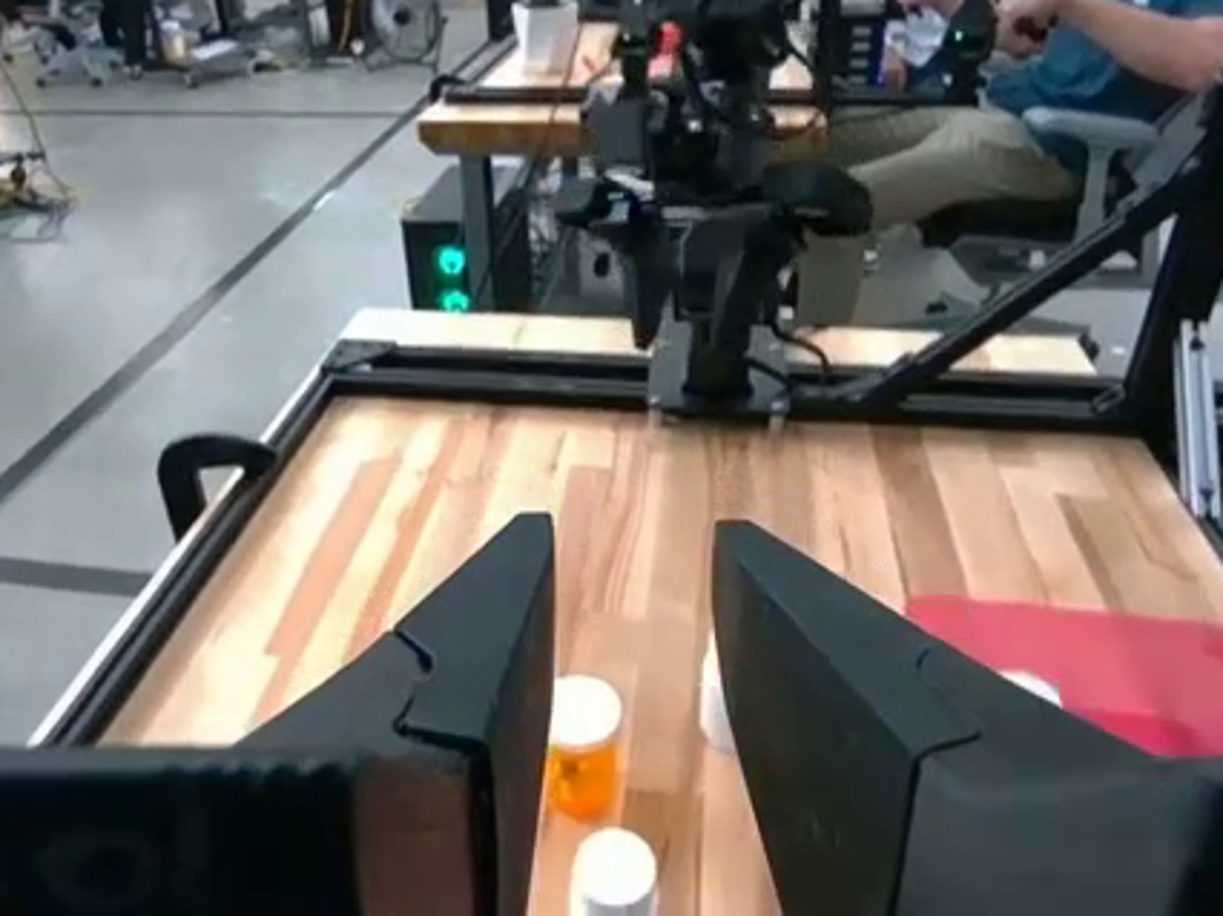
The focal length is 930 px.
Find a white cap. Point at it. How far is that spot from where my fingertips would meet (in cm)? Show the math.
Where the fingertips would meet: at (646, 570), depth ≈ 11.0 cm
White cap: at (615, 860), depth ≈ 40.9 cm
Forward = object depth − fingertip depth = 40.9 − 11.0 = 29.9 cm
Right of the fingertips ≈ 1.4 cm
Down from the fingertips ≈ 18.1 cm
Total distance = √(forward² + right² + down²) = √(29.9² + 1.4² + 18.1²) = 35.0 cm
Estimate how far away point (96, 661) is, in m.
0.596
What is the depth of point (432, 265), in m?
2.428
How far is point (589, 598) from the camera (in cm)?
65.2
